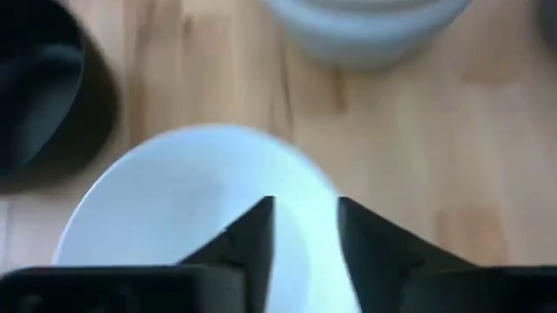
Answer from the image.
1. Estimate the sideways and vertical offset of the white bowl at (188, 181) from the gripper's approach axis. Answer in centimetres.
left 7.5; down 2.6
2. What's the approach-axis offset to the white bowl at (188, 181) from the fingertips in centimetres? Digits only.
8.2
